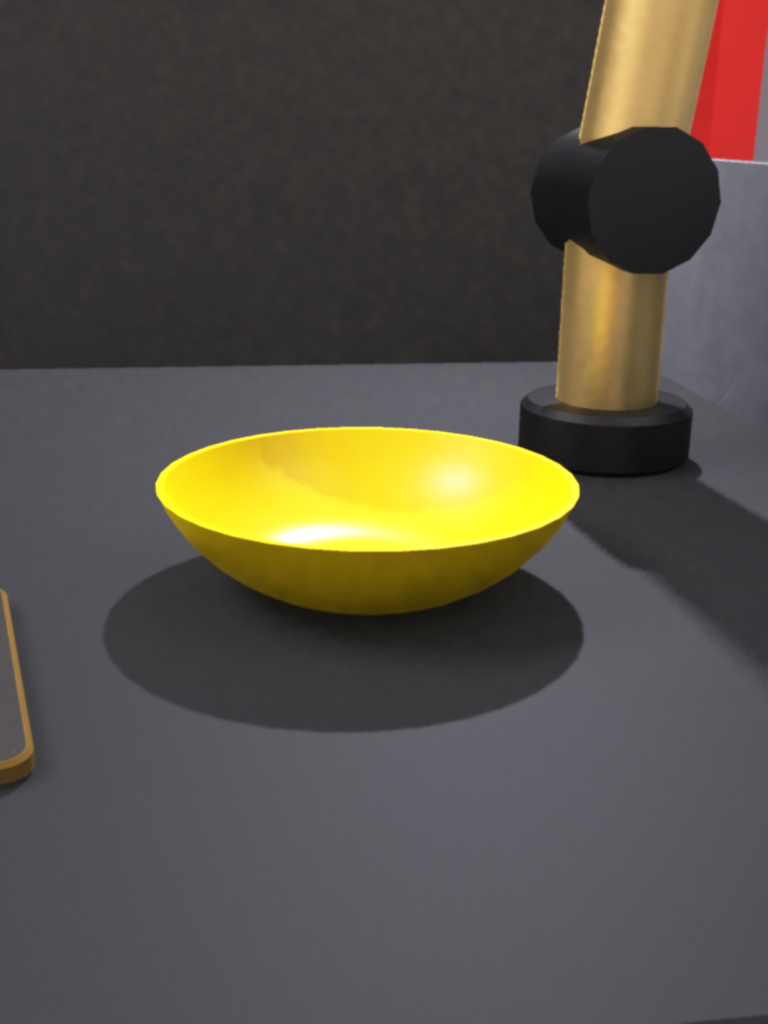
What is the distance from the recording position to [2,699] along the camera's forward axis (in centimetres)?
37.9

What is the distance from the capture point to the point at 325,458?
22.37 inches

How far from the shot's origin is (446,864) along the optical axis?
31.1cm

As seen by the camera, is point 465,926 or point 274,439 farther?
point 274,439

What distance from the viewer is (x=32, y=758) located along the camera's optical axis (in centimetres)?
35.1

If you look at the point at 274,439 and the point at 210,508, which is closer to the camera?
the point at 210,508

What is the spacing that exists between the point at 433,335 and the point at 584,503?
16.89 inches

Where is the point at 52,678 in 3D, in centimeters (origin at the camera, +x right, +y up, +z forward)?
(-11.7, -5.9, 41.2)

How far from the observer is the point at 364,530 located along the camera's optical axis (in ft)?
1.81

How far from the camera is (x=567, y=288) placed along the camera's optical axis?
66.2 centimetres

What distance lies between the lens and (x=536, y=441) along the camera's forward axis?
672 millimetres

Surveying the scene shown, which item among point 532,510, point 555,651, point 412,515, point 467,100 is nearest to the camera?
point 555,651

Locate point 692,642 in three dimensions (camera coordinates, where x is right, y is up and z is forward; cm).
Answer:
(11.9, -5.0, 44.8)

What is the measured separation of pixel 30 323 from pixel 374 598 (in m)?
0.63

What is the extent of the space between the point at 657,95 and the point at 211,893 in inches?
19.00

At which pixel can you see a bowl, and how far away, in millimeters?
(367, 510), 559 millimeters

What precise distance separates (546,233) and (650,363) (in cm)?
10.0

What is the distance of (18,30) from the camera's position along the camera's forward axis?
0.89m
